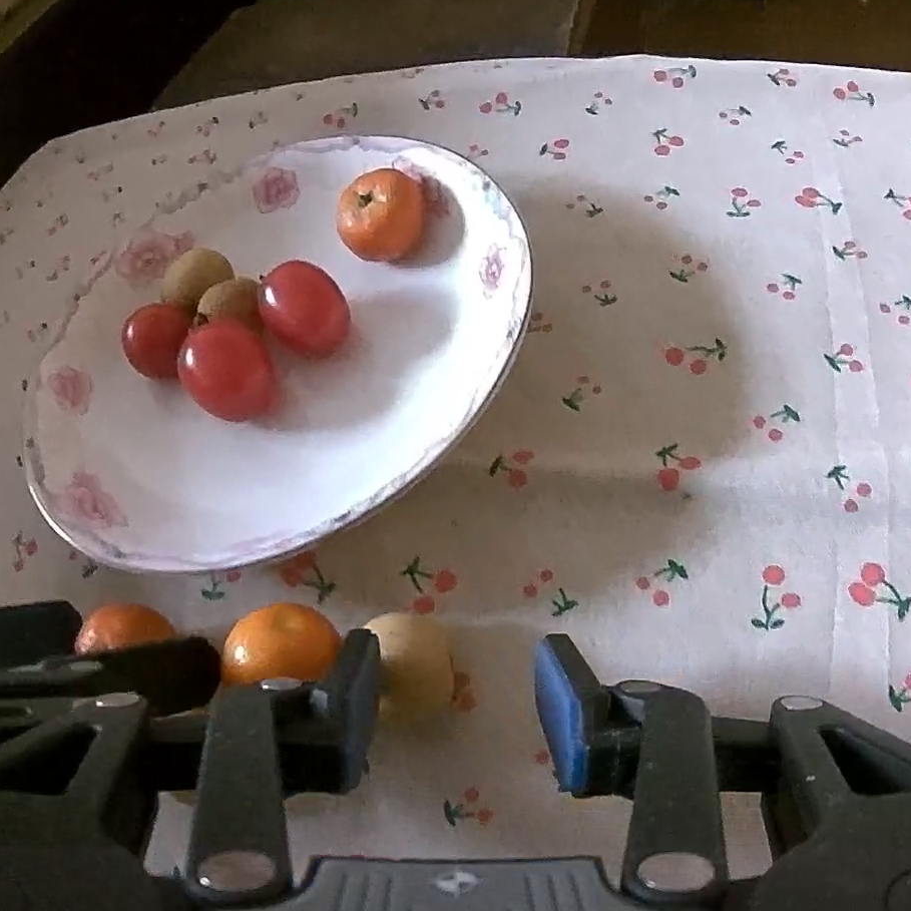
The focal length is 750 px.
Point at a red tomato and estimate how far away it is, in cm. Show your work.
Position in the image: (306, 316)
Opposite edges: (276, 337), (333, 280)
Apparent size = sqrt((333 - 276)^2 + (337 - 280)^2) = 81 px
Actual size: about 2.6 cm
Depth = focal length * actual size / apparent size = 750 * 2.6 / 81 = 24.1 cm
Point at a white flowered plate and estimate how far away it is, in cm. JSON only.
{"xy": [133, 474], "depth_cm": 24.1}
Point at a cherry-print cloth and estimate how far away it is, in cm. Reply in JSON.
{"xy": [812, 425], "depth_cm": 20.4}
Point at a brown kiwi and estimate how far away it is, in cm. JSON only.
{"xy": [199, 267], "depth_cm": 26.1}
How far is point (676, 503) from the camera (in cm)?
20.2
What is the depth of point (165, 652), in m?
0.177
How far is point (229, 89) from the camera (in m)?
0.414
